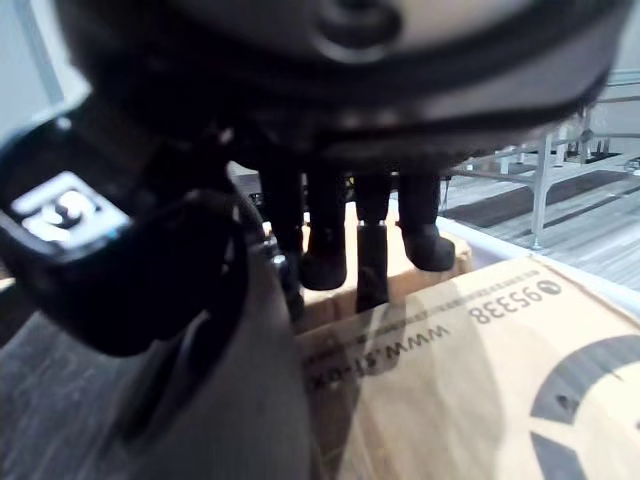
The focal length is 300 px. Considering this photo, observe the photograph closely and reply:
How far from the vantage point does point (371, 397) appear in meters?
0.080

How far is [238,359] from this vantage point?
61 mm

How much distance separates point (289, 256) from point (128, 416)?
55 mm

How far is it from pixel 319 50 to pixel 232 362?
5.7cm

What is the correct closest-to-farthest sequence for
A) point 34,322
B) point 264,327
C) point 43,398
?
1. point 264,327
2. point 43,398
3. point 34,322

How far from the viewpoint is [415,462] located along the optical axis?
0.218ft

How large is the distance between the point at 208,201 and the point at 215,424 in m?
0.046

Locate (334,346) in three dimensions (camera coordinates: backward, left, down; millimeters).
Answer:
(-94, -2, 31)

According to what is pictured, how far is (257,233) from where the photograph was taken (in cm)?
6.3

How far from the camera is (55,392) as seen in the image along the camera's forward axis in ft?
0.290

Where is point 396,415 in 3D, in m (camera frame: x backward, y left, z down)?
(-0.075, -0.017, 0.042)

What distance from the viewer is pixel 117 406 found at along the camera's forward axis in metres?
0.069

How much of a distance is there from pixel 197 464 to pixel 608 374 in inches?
3.95

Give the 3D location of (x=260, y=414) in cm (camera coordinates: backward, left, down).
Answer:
(-6.6, 1.5, 3.7)

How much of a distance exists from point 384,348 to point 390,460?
3.0 cm

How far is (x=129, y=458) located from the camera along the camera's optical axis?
5.5cm

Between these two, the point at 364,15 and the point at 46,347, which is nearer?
the point at 364,15

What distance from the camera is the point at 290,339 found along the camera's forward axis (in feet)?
0.237

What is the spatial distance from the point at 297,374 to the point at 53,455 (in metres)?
0.066

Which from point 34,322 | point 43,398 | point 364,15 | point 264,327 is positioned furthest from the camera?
point 34,322

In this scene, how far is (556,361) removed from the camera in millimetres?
82

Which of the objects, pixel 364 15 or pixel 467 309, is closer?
pixel 364 15

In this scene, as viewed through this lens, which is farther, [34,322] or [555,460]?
[34,322]
